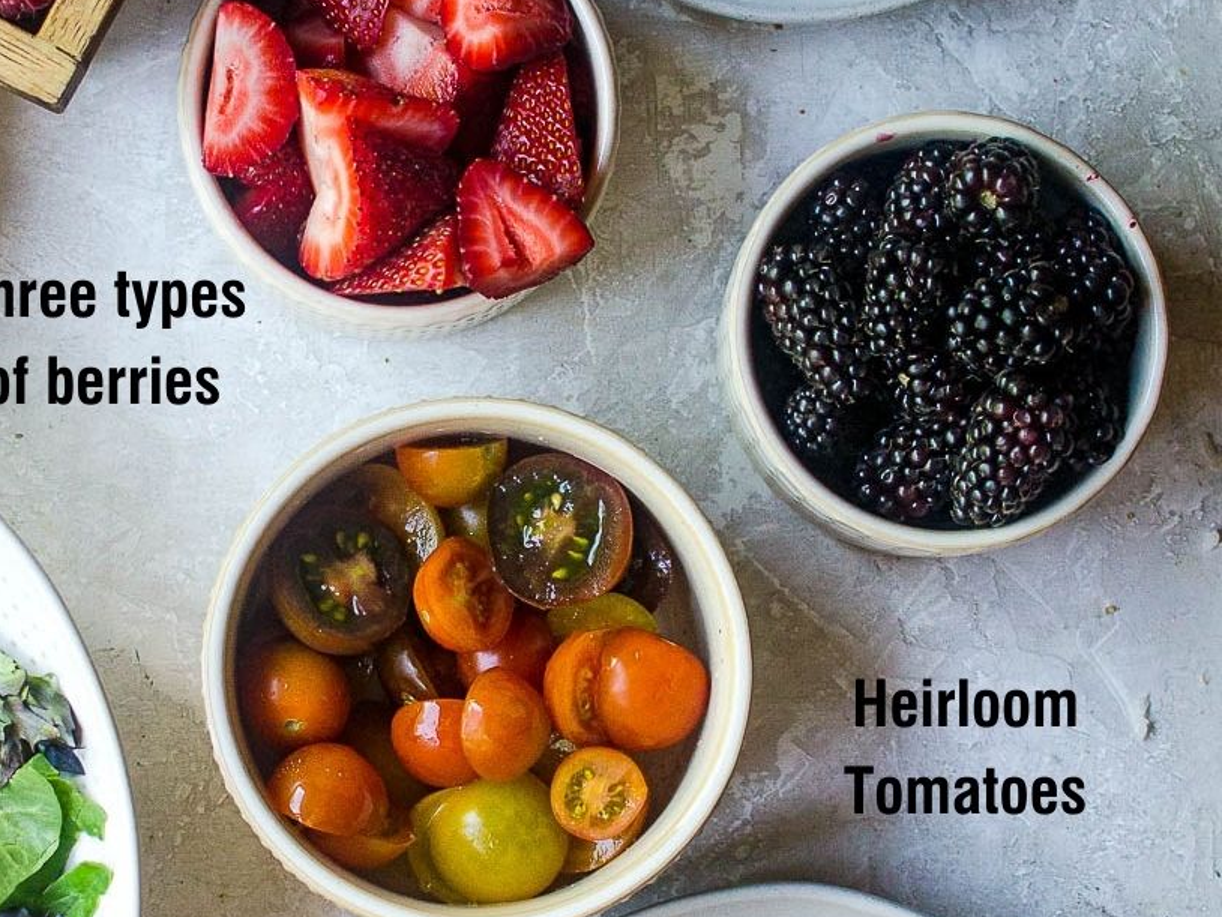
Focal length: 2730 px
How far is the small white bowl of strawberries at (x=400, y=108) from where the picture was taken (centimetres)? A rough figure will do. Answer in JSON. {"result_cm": 62}
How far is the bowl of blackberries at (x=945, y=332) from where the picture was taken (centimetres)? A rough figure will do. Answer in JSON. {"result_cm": 60}
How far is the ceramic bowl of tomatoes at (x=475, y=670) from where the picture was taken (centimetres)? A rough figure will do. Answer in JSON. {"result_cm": 64}
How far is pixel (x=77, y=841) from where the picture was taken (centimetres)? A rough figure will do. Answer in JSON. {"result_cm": 61}
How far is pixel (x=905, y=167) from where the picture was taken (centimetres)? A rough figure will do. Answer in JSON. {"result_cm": 61}
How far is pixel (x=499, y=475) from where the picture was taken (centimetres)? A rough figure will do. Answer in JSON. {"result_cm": 63}
